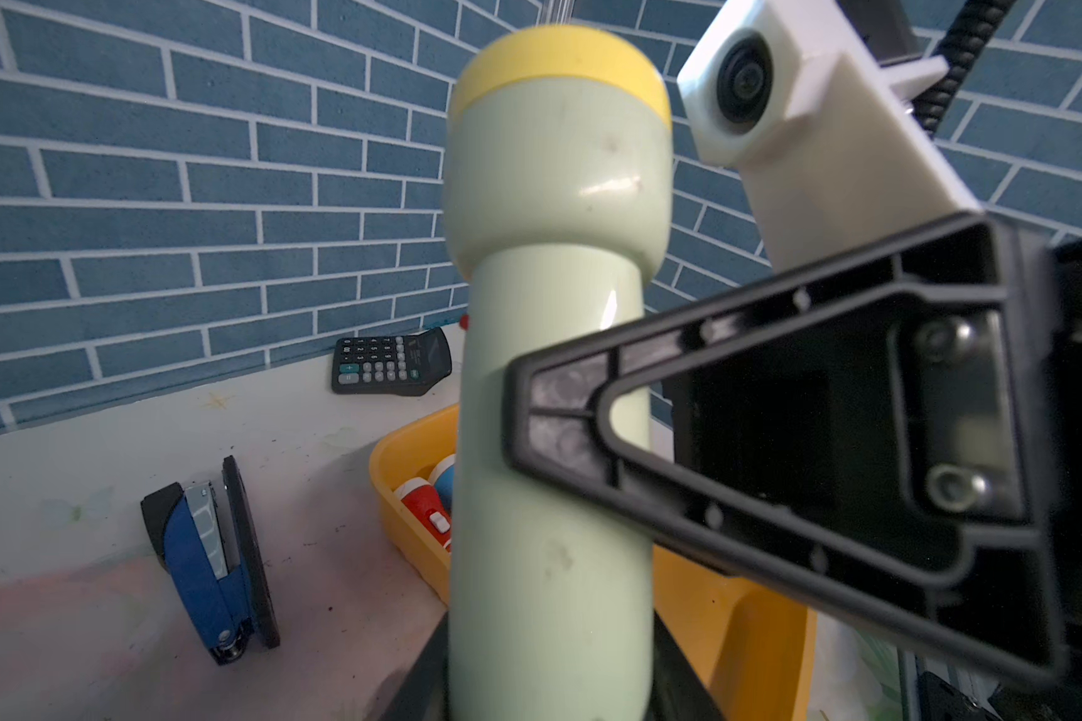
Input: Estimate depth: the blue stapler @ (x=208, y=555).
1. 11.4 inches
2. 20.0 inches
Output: 1.
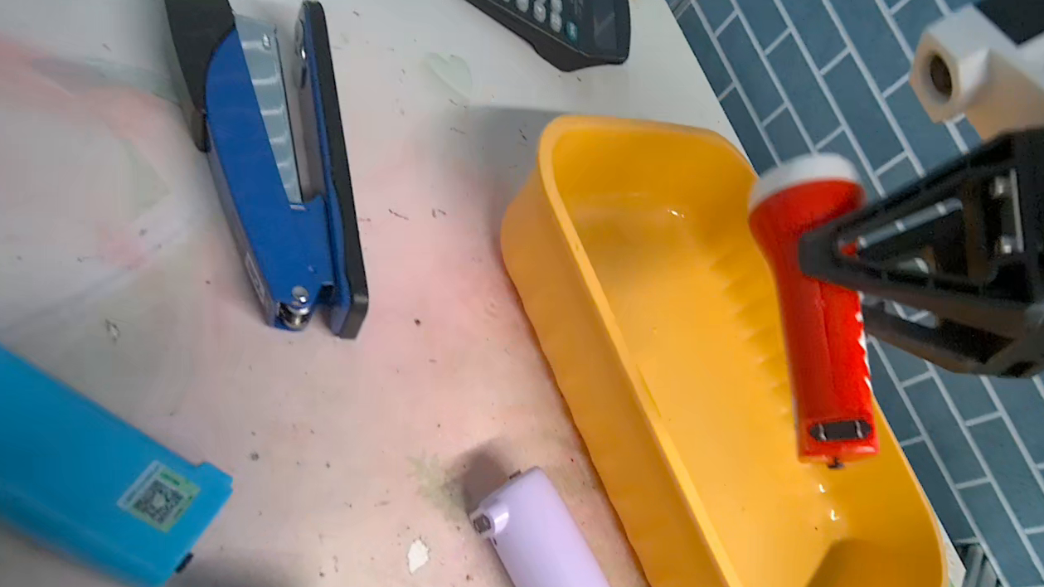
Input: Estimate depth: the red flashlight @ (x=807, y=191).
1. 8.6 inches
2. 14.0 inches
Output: 1.
